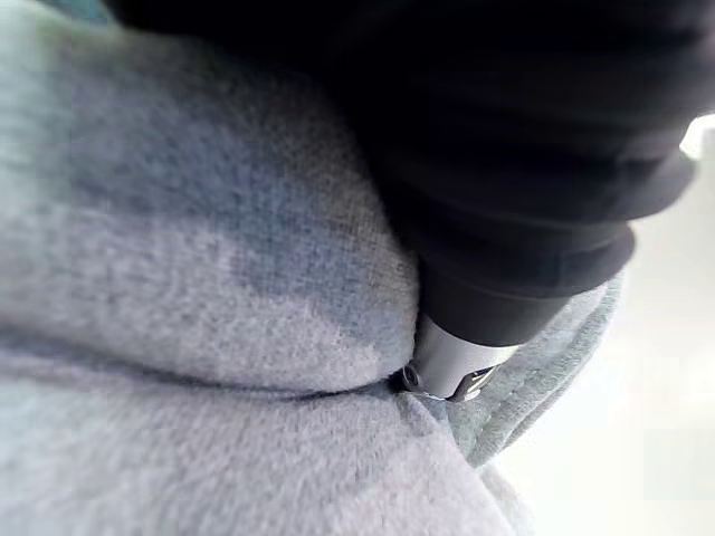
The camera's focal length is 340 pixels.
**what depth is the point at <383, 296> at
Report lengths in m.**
0.067 m

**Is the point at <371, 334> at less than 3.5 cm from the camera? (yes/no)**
no

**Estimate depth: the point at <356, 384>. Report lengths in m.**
0.070 m

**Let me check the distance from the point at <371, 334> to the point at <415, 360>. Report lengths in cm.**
2.0 cm

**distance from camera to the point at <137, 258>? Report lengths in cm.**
5.3 cm

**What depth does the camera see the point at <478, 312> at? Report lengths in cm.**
7.0 cm

